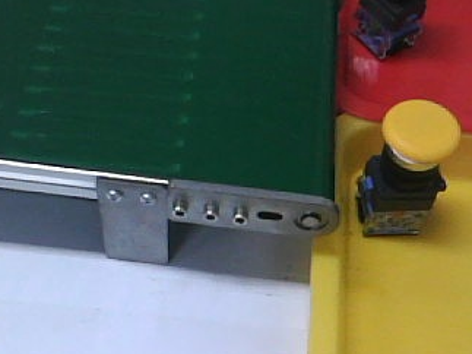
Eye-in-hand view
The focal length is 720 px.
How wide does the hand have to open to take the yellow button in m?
0.036
